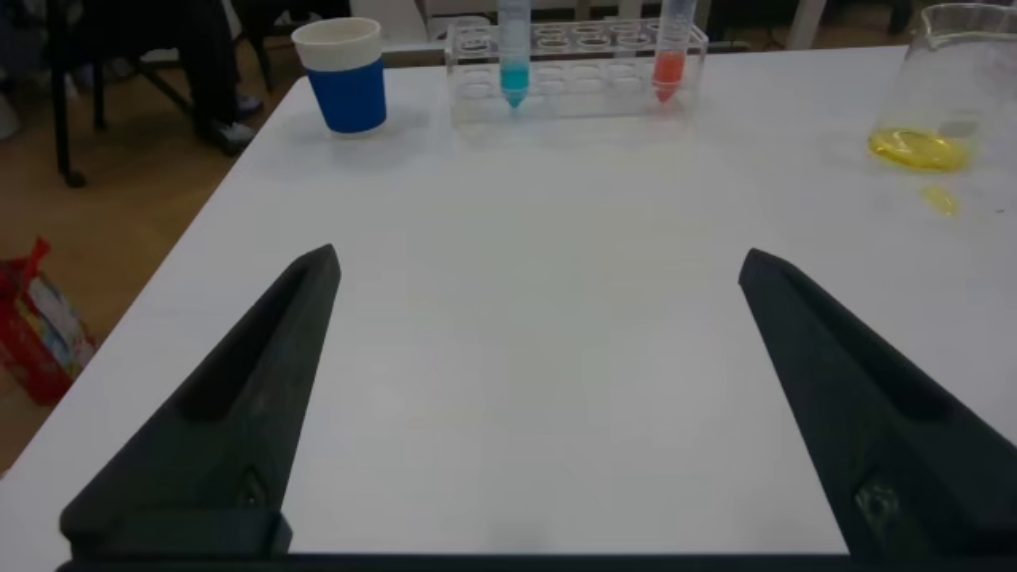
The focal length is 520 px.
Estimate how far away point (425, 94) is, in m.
0.56
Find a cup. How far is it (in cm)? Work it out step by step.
Location: (347, 69)
Edges: (310, 80), (381, 75)
Size in the image = √((381 - 310)² + (80 - 75)²) = 71 px
True size ≈ 6.2 cm
Distance = focal length · true size / size in the image = 520 · 6.2 / 71 = 45.4 cm
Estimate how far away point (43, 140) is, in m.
2.18
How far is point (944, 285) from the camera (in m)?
0.32
